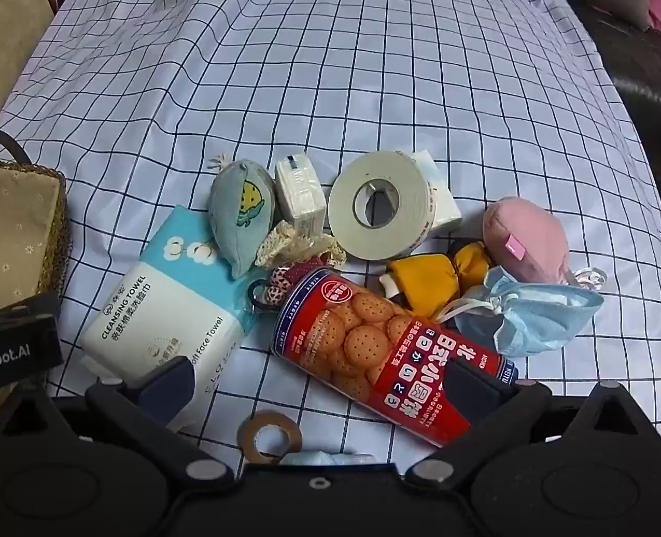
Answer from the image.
Which lies at a shorter distance from the camera: the point at (392, 196) or the point at (535, 209)? Tell me briefly. The point at (535, 209), by the look of it.
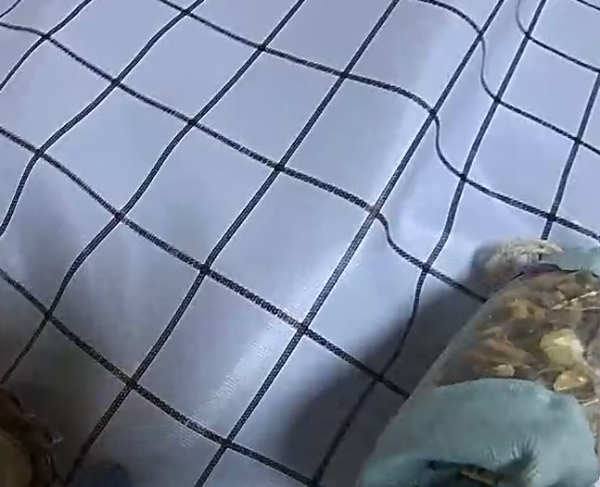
Which lies at a shorter distance from the camera: the point at (88, 349) or the point at (10, 39)? Tell me briefly. The point at (88, 349), by the look of it.
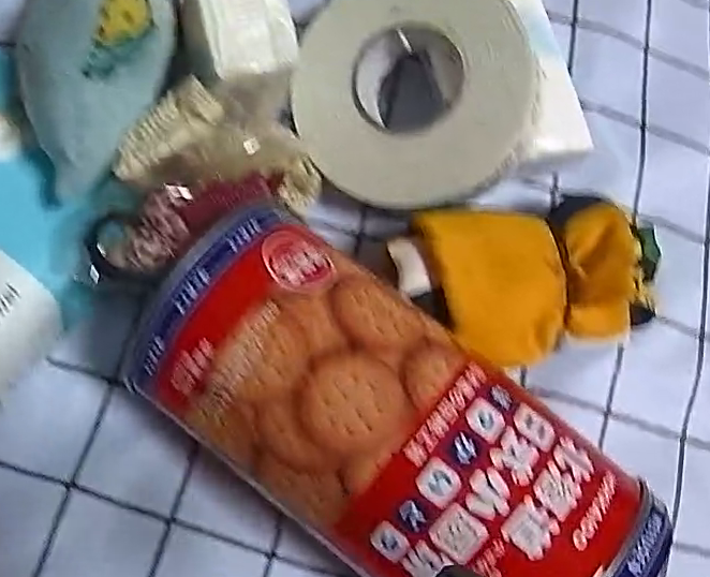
Which lies at a shorter distance from the camera: the point at (43, 135) or the point at (272, 99)? Tell me briefly. The point at (43, 135), by the look of it.
